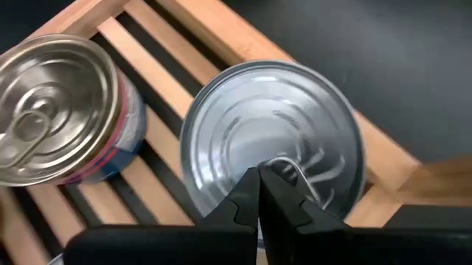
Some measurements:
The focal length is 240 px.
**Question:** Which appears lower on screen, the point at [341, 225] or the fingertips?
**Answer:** the point at [341, 225]

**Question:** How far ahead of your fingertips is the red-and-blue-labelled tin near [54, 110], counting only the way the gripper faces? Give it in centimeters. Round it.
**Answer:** approx. 3 centimeters

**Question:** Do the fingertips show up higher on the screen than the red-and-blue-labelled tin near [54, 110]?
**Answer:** no

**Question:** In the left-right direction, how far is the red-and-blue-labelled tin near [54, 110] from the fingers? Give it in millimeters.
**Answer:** left 109 millimeters

